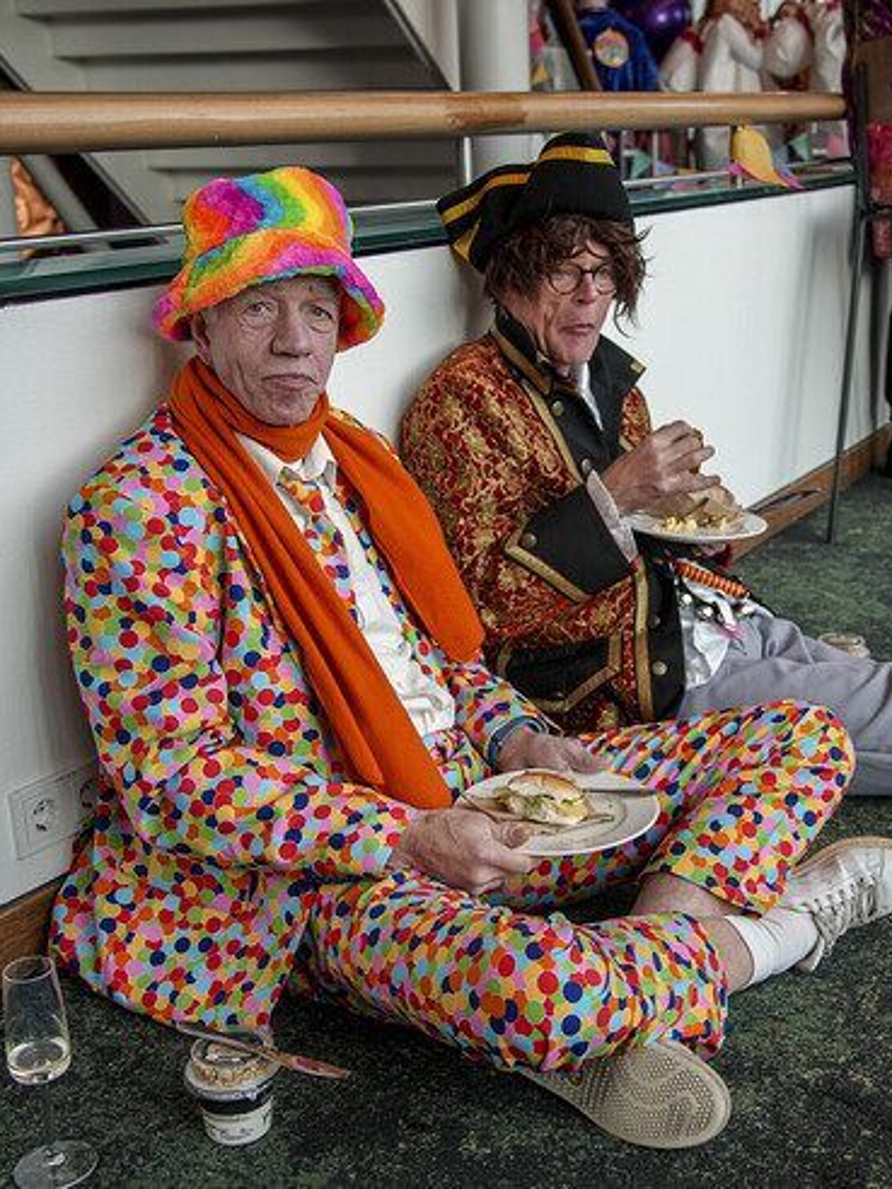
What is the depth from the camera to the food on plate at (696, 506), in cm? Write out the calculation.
Edge pixels: (659, 517), (734, 497)
Real size across the view ~ 11.8 cm
Size in pixels = sqrt((734 - 659)**2 + (517 - 497)**2) = 78 px
Focal length ~ 1540 px
Distance from the camera = focal length * real size / size in pixels = 1540 * 11.8 / 78 = 233.0 cm
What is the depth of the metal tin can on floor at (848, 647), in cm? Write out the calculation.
Edge pixels: (818, 638), (871, 655)
Real size across the view ~ 9.5 cm
Size in pixels = sqrt((871 - 818)**2 + (655 - 638)**2) = 56 px
Distance from the camera = focal length * real size / size in pixels = 1540 * 9.5 / 56 = 261.2 cm
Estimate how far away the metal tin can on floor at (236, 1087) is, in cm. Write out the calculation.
Edge pixels: (231, 1041), (231, 1148)
Real size across the view ~ 10.9 cm
Size in pixels = 1148 - 1041 = 107 px
Distance from the camera = focal length * real size / size in pixels = 1540 * 10.9 / 107 = 156.9 cm
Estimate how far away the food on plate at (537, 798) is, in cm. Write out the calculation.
Edge pixels: (494, 797), (590, 804)
Real size across the view ~ 10.7 cm
Size in pixels = sqrt((590 - 494)**2 + (804 - 797)**2) = 96 px
Distance from the camera = focal length * real size / size in pixels = 1540 * 10.7 / 96 = 171.6 cm
